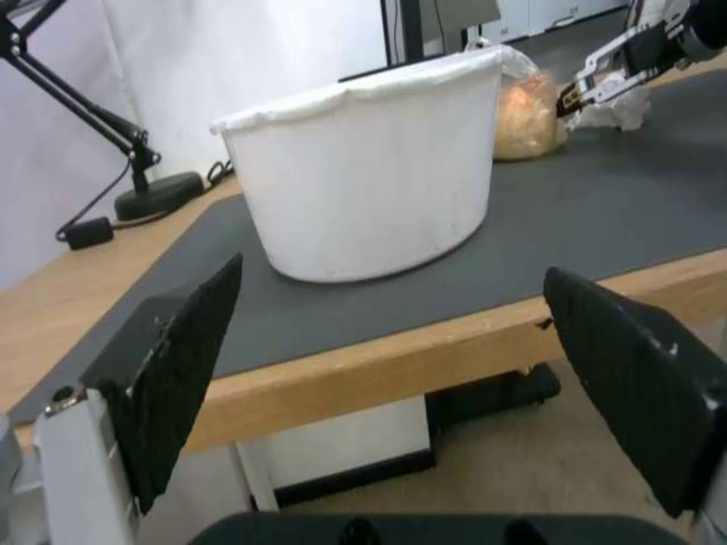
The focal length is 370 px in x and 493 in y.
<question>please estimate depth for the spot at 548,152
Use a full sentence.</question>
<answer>The camera is separated from the spot at 548,152 by 39.0 centimeters.</answer>
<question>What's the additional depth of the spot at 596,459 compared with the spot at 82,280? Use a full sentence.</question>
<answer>From the viewpoint, the spot at 596,459 is farther than the spot at 82,280 by approximately 62.0 centimeters.</answer>
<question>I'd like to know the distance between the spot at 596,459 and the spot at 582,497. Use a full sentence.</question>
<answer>The spot at 596,459 and the spot at 582,497 are 11.7 centimeters apart.</answer>
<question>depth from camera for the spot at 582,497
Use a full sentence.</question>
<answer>From the lens, the spot at 582,497 is about 93.3 centimeters away.</answer>
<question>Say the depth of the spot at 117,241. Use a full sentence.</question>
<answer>The spot at 117,241 sits 48.9 centimeters from the camera.</answer>
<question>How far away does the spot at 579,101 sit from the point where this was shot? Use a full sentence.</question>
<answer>Looking through the camera, the spot at 579,101 is about 38.5 centimeters away.</answer>
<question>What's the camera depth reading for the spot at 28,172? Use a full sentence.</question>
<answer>The picture puts the spot at 28,172 at a depth of 73.3 centimeters.</answer>
